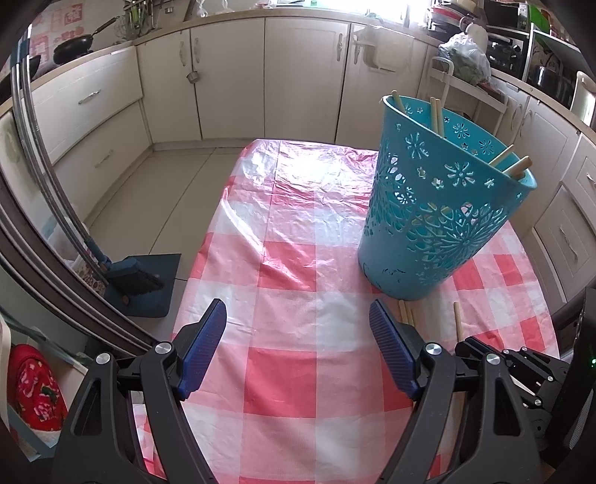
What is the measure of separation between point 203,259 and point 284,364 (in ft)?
0.416

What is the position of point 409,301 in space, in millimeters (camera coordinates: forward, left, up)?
(203, -112, -59)

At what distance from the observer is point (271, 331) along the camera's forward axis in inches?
7.03

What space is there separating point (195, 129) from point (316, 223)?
1.185 meters

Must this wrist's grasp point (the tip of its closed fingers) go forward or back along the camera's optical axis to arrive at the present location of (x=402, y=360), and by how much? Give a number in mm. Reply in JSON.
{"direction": "back", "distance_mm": 59}

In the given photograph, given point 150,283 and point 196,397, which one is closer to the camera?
point 196,397

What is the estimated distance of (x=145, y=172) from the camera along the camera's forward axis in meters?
1.050

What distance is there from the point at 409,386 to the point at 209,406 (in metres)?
0.145

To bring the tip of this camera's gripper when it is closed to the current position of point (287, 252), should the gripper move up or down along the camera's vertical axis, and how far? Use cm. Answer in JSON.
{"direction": "up", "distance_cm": 2.4}

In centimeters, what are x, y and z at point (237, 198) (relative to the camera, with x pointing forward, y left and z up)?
(27.7, 7.3, 5.4)

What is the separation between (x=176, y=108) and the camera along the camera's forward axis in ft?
3.175

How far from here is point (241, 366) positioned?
156mm

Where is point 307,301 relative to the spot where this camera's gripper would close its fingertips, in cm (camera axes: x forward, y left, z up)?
(6.9, -1.0, -1.8)

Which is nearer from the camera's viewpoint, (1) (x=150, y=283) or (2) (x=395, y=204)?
(2) (x=395, y=204)

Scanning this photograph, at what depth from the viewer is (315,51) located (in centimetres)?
74.7

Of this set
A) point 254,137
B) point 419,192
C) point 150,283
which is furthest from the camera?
point 254,137

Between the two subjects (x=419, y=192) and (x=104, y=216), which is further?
(x=104, y=216)

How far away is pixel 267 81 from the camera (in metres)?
0.879

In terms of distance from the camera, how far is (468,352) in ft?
0.487

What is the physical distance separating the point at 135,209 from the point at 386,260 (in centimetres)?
109.0

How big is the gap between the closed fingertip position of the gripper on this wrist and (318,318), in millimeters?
69

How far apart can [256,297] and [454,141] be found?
244 millimetres

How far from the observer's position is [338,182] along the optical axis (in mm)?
317

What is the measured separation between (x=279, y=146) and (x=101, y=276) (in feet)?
1.680

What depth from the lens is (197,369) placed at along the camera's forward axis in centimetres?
7.2

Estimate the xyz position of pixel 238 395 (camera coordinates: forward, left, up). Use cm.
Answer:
(14.0, 4.4, -11.6)

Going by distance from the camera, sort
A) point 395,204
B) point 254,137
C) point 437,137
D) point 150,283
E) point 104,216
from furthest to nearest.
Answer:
point 254,137 → point 104,216 → point 150,283 → point 395,204 → point 437,137
